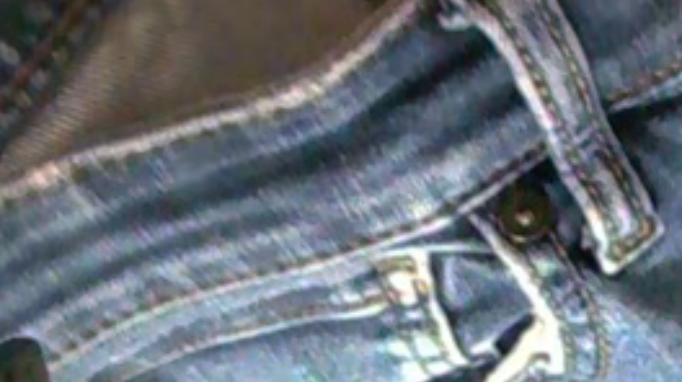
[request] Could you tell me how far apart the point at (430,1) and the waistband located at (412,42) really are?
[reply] around 7 millimeters
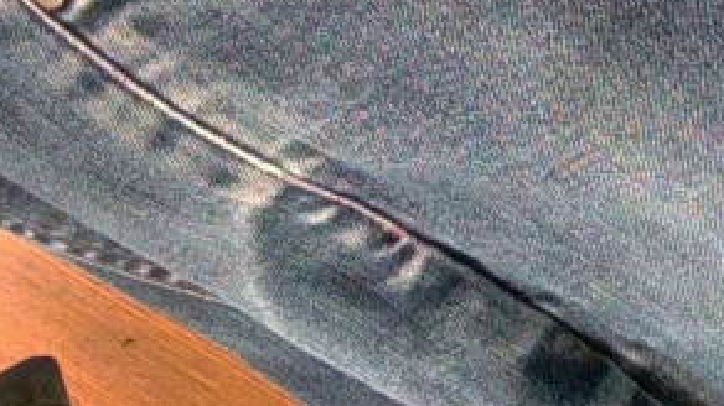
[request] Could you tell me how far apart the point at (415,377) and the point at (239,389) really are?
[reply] around 100 millimeters
